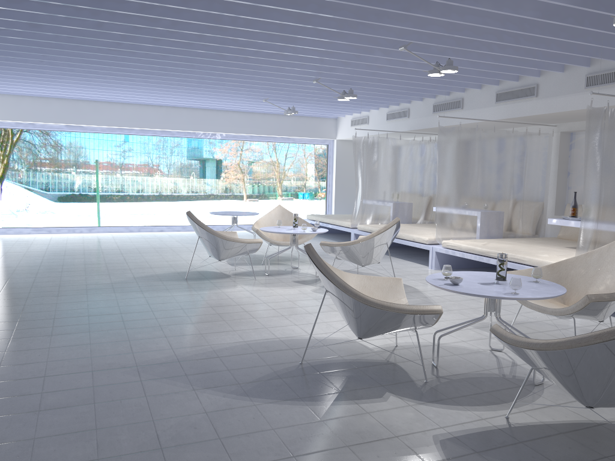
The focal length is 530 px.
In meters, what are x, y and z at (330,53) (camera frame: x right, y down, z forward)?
(0.25, -1.94, 5.81)

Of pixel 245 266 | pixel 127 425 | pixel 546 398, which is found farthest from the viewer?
pixel 245 266

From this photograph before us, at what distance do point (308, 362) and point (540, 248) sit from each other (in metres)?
3.92

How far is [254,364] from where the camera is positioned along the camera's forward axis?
3.29 meters

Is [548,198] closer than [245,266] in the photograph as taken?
No

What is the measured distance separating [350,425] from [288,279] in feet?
11.7

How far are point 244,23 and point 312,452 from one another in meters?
3.74

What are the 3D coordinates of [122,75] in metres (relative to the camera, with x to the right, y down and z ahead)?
(-2.52, -2.11, 7.27)

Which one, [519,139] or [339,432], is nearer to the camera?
[339,432]

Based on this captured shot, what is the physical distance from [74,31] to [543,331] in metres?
5.00

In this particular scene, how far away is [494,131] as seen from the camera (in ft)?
23.4

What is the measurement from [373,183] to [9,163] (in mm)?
7447

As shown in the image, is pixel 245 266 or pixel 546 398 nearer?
pixel 546 398

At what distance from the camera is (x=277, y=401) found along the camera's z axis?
2.76 m

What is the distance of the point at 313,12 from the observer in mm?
4214

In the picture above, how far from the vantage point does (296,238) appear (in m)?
6.35

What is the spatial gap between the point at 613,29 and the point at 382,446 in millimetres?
4158

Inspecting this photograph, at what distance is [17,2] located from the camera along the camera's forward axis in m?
4.31

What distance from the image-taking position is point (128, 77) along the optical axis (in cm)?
730

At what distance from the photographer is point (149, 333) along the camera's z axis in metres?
3.87

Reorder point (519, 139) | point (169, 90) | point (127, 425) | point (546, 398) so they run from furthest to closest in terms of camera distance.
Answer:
1. point (169, 90)
2. point (519, 139)
3. point (546, 398)
4. point (127, 425)

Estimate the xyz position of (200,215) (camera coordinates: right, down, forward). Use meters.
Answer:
(-2.51, -0.35, 12.52)

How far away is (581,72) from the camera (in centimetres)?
601
